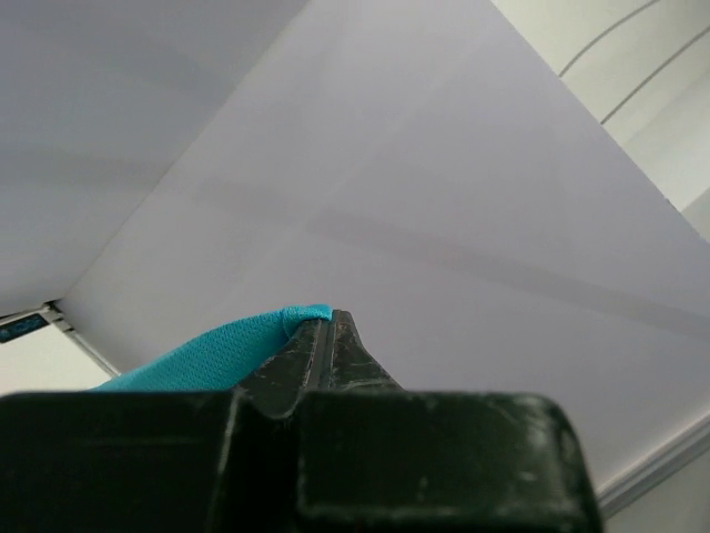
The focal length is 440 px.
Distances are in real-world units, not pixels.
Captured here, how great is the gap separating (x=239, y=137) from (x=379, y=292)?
1.260 feet

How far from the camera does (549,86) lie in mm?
710

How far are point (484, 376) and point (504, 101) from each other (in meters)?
0.50

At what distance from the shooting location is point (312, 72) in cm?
75.1

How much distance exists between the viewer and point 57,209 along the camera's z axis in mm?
656

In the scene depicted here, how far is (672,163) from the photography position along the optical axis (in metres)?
1.17

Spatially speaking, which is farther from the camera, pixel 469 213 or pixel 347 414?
pixel 469 213

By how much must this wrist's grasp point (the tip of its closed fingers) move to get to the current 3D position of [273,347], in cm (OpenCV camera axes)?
(-2.1, 1.0, 0.5)

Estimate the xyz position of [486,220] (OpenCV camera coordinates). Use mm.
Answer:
(247, -89, 768)

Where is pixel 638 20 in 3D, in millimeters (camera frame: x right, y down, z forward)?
(752, -644, 1111)

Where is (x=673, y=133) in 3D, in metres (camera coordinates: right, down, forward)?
(0.874, -0.365, 1.150)

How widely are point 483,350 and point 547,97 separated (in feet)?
1.49

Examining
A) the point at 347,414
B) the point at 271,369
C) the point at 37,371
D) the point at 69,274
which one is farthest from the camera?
the point at 69,274

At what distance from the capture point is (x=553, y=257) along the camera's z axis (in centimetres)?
76.5

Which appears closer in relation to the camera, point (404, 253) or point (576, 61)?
point (404, 253)

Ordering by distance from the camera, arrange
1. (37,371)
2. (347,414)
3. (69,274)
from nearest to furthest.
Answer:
(347,414) → (37,371) → (69,274)

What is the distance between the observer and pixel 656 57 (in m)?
1.12

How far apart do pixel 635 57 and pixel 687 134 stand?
0.819 ft

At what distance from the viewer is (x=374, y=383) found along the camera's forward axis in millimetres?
84

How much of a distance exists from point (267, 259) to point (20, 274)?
41.1 centimetres

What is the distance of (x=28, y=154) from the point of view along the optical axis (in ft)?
1.75

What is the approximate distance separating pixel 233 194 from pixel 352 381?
30.53 inches

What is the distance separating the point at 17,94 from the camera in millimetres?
457

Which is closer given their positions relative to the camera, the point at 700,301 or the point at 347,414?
the point at 347,414

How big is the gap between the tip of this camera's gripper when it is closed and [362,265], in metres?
0.67

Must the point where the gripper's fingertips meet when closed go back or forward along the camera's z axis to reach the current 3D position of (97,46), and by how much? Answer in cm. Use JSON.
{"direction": "forward", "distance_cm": 33.6}

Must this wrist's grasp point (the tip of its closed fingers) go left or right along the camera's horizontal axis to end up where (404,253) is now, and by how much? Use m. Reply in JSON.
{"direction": "right", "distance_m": 0.111}
